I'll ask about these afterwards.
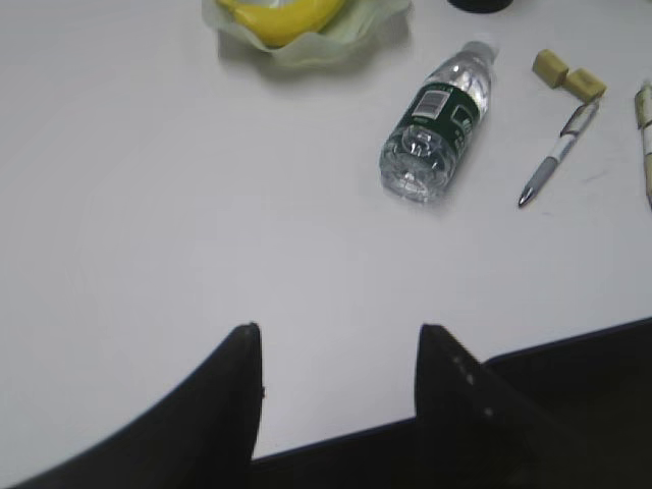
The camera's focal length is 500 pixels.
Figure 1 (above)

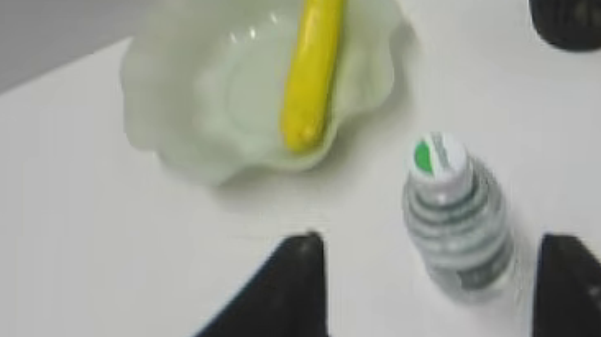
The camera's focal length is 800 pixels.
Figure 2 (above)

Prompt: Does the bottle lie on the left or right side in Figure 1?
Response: right

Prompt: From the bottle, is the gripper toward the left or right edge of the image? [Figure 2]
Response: left

